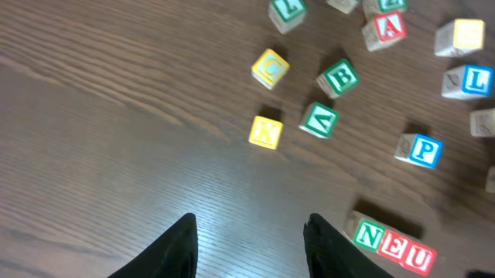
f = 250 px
1. If the wooden cube at (384,31) and the yellow-topped cube at (267,127) swapped places, which one would move rightward in the picture, the yellow-topped cube at (267,127) or the wooden cube at (384,31)?
the yellow-topped cube
2. With y measured upward from the image's bottom edge, is the y of the yellow-topped cube at (267,127) greater than the y of the block at (271,66)?
no
3. If the wooden cube at (384,31) were moved halfway toward the yellow-topped cube at (267,127), would it then be left of the yellow-topped cube at (267,127) in the camera's view?
no
